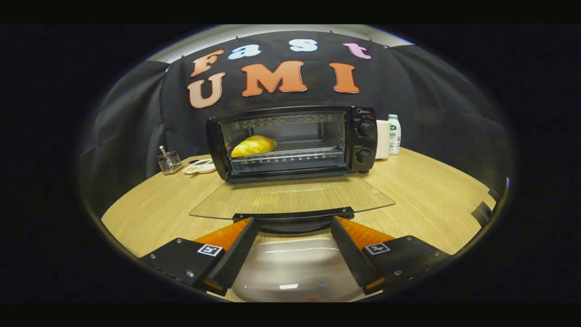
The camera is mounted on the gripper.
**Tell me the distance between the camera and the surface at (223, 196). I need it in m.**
0.294

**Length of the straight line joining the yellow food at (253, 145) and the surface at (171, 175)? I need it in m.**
0.453

